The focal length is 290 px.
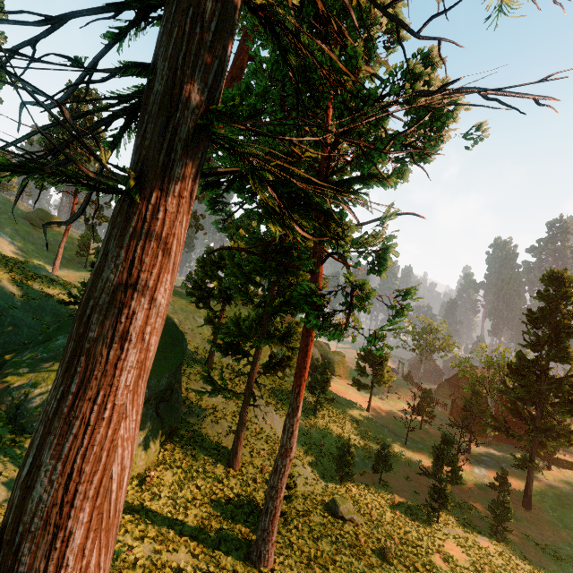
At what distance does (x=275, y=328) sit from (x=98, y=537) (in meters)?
11.9

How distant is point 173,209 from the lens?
16.8ft

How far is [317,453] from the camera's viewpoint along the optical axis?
87.4 ft

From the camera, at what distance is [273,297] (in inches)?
742

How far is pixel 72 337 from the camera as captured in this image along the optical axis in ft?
15.5

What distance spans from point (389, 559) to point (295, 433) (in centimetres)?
1030

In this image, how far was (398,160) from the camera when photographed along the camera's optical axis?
1056 centimetres

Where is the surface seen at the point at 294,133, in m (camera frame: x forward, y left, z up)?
(10.47, -0.28, 5.58)

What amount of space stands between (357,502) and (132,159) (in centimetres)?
2494

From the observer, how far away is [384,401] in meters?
51.4

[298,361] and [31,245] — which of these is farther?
[31,245]

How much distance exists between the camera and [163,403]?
57.6 ft

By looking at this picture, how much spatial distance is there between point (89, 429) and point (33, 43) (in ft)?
27.4

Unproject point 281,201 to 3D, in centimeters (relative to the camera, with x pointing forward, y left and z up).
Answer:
(705, 12, 208)

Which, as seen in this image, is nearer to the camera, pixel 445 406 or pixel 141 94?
pixel 141 94

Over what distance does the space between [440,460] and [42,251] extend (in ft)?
216

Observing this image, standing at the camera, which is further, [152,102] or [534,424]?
[534,424]

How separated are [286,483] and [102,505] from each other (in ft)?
41.3

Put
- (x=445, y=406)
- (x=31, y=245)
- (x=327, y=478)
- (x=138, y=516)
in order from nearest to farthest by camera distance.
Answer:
(x=138, y=516)
(x=327, y=478)
(x=31, y=245)
(x=445, y=406)

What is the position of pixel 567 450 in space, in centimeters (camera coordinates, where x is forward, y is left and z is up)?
(4441, -4350, -2546)

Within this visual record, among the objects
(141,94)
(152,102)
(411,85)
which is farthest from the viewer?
(411,85)

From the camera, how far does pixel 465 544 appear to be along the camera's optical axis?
19.6m

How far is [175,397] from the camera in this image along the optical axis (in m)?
18.6
